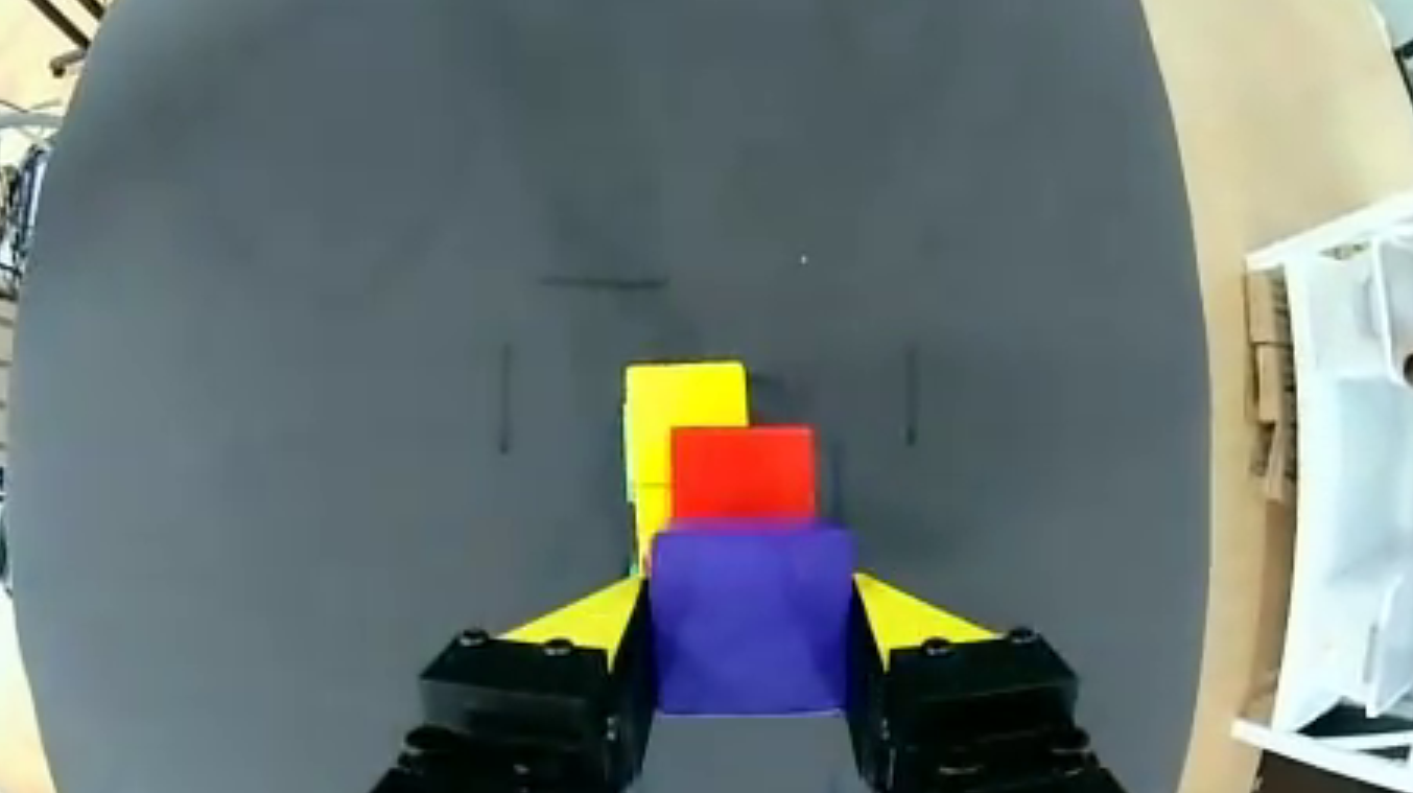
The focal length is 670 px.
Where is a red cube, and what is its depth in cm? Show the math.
Pixel: (744, 471)
Edge pixels: (668, 477), (816, 477)
Apparent span = 816 - 668 = 148 px
Physical span: about 3.0 cm
Distance = focal length * physical span / apparent span = 670 * 3.0 / 148 = 13.6 cm
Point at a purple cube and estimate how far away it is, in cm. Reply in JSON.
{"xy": [747, 597], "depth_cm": 10.4}
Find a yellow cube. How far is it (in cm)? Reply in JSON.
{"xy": [684, 409], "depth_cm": 16.5}
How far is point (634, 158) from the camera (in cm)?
26.3
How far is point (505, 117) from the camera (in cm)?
25.6
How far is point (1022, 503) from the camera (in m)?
0.271
